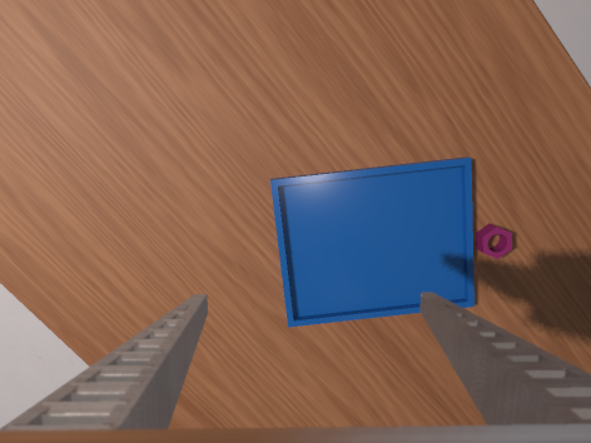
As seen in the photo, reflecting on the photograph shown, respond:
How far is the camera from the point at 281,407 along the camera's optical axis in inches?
15.83

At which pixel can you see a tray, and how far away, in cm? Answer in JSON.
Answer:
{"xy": [375, 239], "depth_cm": 36.2}

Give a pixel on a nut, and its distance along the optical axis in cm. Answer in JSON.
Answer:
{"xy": [498, 247], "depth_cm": 36.4}

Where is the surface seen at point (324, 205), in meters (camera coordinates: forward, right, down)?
(0.354, 0.025, -0.014)

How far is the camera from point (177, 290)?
1.219 feet

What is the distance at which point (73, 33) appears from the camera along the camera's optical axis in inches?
12.56

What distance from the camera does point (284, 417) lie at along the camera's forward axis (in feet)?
1.328

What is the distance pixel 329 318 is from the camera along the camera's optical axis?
0.371 m

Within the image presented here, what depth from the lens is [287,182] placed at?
1.120ft

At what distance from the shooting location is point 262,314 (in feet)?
1.244

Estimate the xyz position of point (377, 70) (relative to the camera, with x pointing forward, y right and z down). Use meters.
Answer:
(0.332, 0.068, -0.125)

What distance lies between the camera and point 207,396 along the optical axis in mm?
397
